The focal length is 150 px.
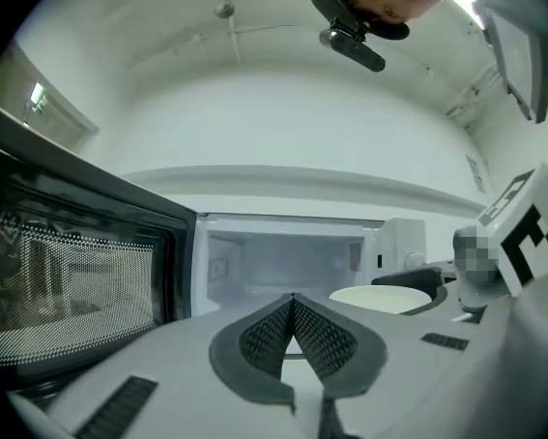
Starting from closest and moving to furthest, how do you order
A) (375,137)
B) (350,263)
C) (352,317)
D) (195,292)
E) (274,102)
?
1. (352,317)
2. (195,292)
3. (350,263)
4. (375,137)
5. (274,102)

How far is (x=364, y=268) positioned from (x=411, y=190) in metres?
1.254

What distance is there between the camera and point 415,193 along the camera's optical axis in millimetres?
933

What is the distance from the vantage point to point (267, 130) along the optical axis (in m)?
0.966

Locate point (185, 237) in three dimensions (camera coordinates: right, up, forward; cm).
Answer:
(-13.3, -2.6, 20.2)

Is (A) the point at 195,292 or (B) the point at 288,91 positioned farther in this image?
(B) the point at 288,91

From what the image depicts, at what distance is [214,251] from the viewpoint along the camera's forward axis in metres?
0.301

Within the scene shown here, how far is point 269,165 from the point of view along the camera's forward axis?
0.904 m

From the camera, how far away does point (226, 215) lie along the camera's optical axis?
242 millimetres

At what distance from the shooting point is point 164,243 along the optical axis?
0.570ft

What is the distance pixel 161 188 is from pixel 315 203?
49.17 inches

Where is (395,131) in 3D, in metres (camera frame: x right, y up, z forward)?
(1.078, 0.823, 0.945)

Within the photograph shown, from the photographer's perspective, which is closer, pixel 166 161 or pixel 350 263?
pixel 350 263

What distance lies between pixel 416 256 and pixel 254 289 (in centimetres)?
45.1

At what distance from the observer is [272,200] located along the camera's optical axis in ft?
3.292

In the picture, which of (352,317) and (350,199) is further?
(350,199)

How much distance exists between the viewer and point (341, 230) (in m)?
0.228

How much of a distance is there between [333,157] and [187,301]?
3.426 ft

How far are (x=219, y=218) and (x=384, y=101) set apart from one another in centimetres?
193.4

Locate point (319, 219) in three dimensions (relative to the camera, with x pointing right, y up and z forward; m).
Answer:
(0.075, 0.001, 0.233)

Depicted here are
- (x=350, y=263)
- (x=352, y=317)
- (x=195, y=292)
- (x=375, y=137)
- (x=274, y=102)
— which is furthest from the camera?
(x=274, y=102)

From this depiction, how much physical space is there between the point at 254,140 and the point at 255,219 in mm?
904

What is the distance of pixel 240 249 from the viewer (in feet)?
1.535
